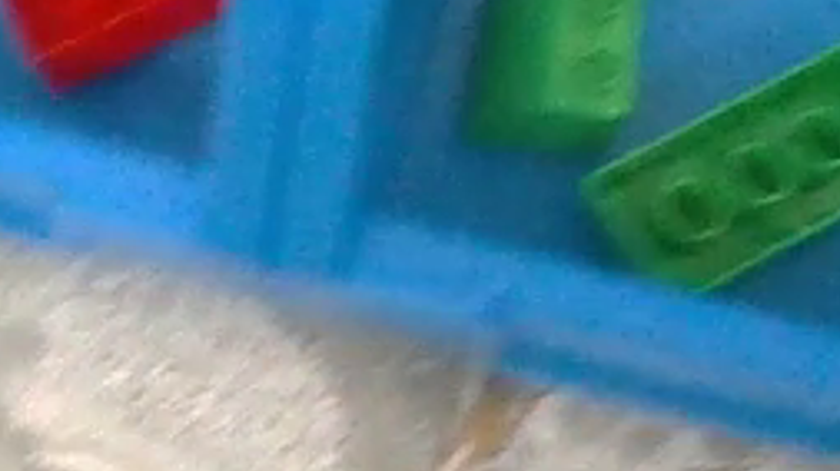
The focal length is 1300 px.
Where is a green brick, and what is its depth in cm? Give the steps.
Pixel: (815, 147)
Endpoints: (724, 104), (795, 243)
Size in pixels = sqrt((795 - 724)**2 + (243 - 104)**2) = 156 px
Actual size ~ 3.2 cm
Distance from the camera = focal length * actual size / size in pixels = 1300 * 3.2 / 156 = 26.7 cm
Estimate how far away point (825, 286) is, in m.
0.273
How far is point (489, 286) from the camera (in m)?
0.224
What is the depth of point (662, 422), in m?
0.271
